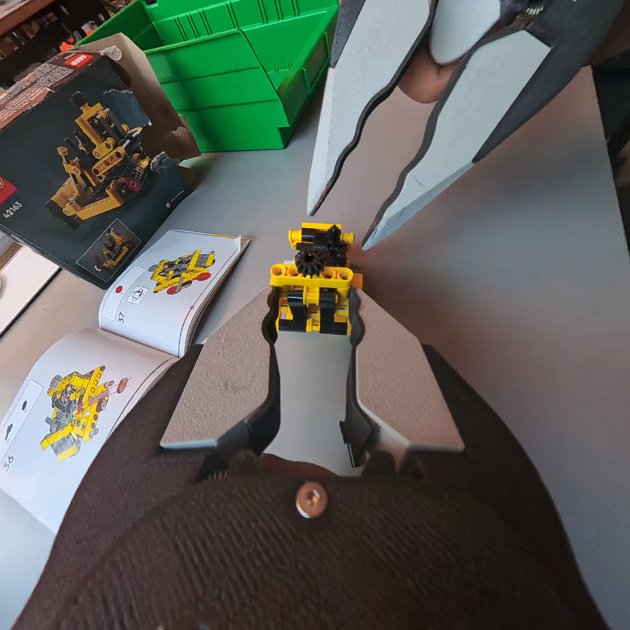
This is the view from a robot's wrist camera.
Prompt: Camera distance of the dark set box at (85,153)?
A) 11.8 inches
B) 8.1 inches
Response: B)

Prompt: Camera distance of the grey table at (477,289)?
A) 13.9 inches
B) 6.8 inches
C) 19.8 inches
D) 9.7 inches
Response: B)

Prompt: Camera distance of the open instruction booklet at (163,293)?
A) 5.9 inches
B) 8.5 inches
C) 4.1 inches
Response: B)

